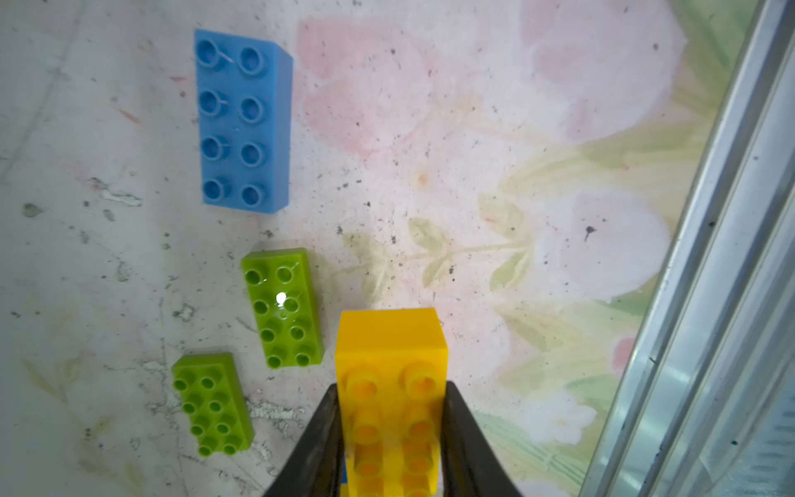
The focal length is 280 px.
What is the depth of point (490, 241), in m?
0.148
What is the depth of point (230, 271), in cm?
15.5
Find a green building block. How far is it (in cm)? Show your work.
Position in the image: (205, 375)
Edge pixels: (197, 355), (227, 454)
Span in the image = √((227 − 197)² + (454 − 355)²) = 103 px
Actual span ≈ 6.3 cm
Depth = focal length × actual span ÷ span in the image = 280 × 6.3 ÷ 103 = 17.1 cm
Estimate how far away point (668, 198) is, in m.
0.141
